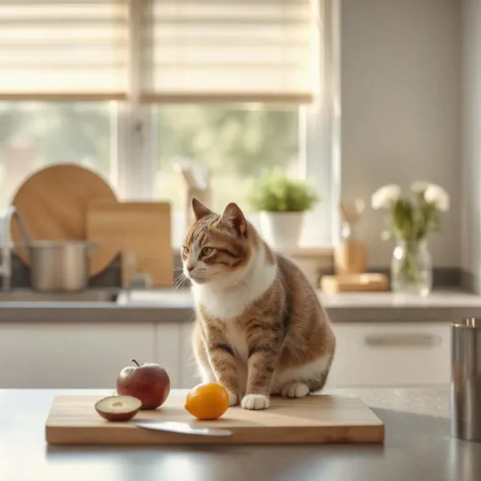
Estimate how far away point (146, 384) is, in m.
1.57
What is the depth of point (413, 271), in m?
3.40
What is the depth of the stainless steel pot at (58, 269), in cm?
348.4
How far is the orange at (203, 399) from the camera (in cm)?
150.5
